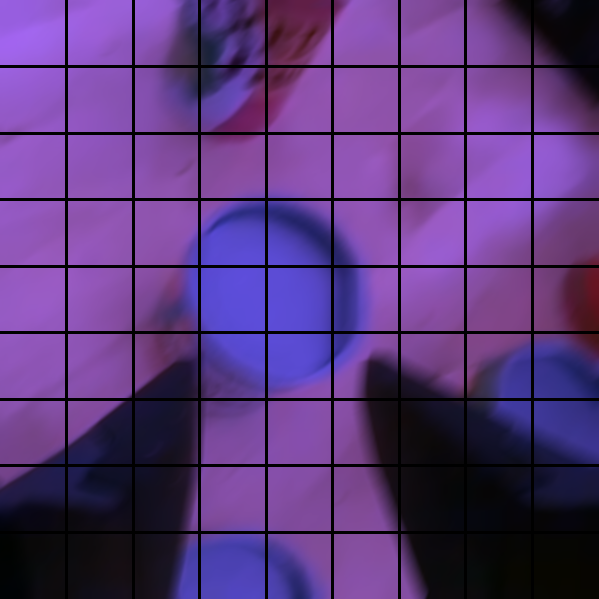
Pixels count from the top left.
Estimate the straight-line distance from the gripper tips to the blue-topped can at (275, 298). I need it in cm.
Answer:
6.6
